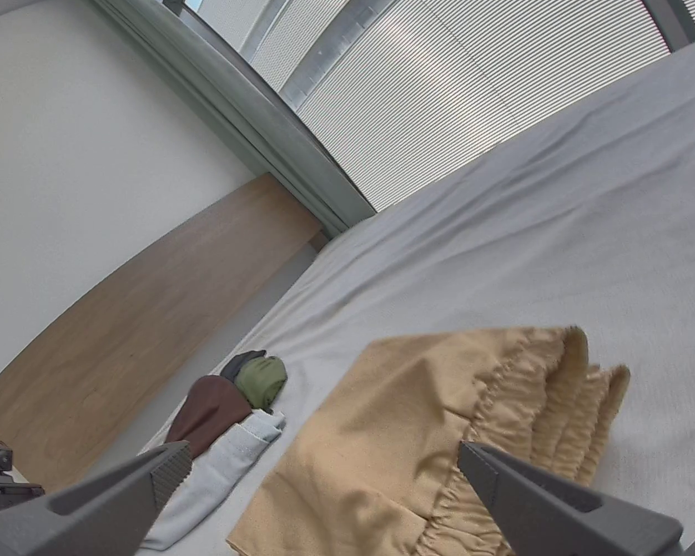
What's the distance from my viewpoint to the point at (162, 170)?
A. 232.5 cm
B. 48.1 cm
C. 105.8 cm
D. 510.9 cm
=> C
Hey, which is nearer the camera, the point at (253, 531) or the point at (322, 139)?
A. the point at (322, 139)
B. the point at (253, 531)
=> B
The point at (283, 156) closer than 200 cm to the lens?
A. No
B. Yes
=> B
i need the depth for the point at (316, 158)
A. 44.8 cm
B. 27.5 cm
C. 73.1 cm
D. 119.3 cm
=> D
Using depth, how far is the point at (457, 388) from the point at (253, 531)?
A. 9.4 cm
B. 36.6 cm
C. 4.8 cm
D. 18.6 cm
=> D
Can you tell me whether the point at (172, 124) or the point at (457, 388) is closer to the camera?
A. the point at (172, 124)
B. the point at (457, 388)
=> B
